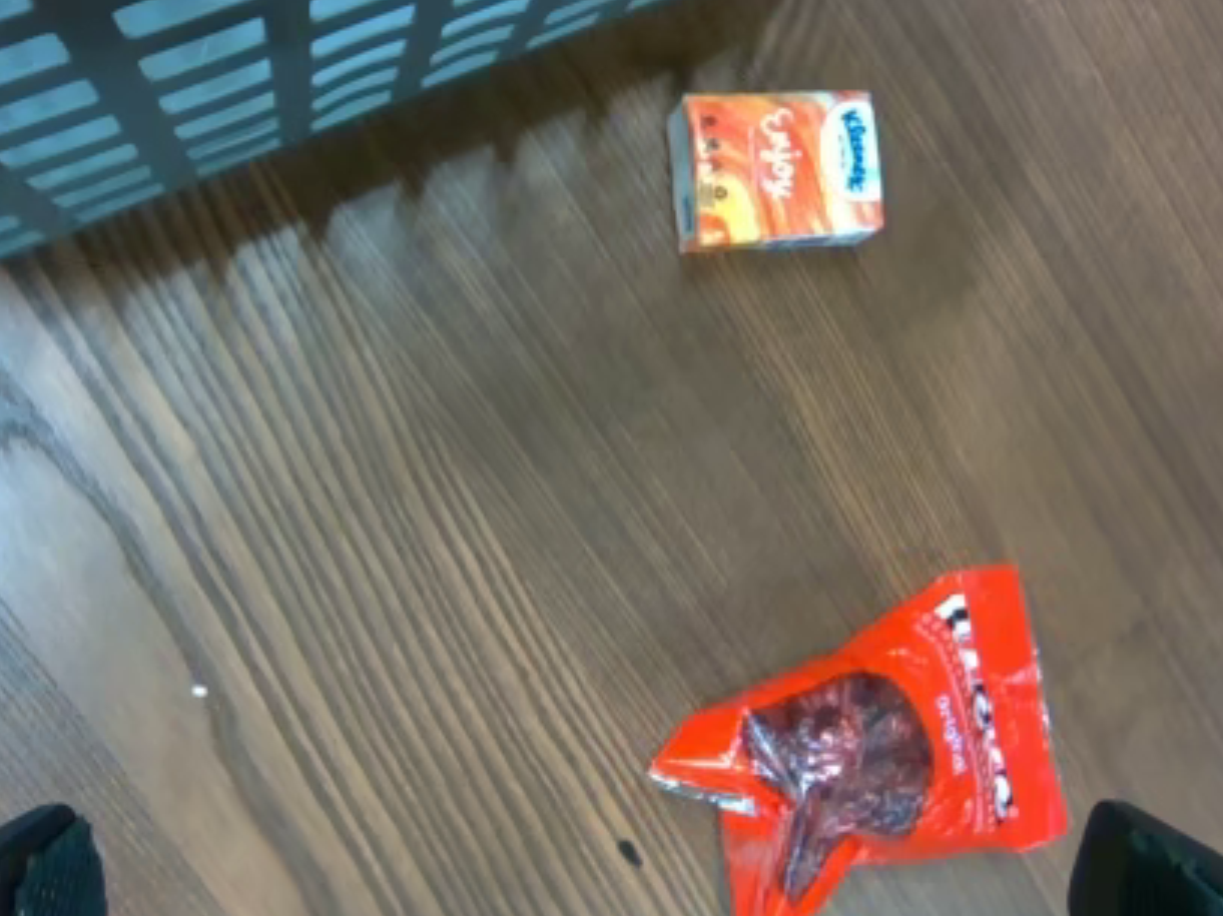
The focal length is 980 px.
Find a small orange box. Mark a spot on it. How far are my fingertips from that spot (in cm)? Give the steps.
Where the fingertips would meet: at (577, 858), depth ≈ 9.5 cm
Small orange box: at (776, 151), depth ≈ 34.6 cm
Forward = object depth − fingertip depth = 34.6 − 9.5 = 25.1 cm
Right of the fingertips ≈ 6.8 cm
Down from the fingertips ≈ -16.2 cm
Straight-line distance = √(forward² + right² + down²) = √(25.1² + 6.8² + (-16.2)²) = 30.6 cm
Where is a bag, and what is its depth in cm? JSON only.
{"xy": [875, 761], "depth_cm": 34.0}
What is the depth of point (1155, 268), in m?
0.415
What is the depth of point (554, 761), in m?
0.360
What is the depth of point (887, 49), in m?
0.386
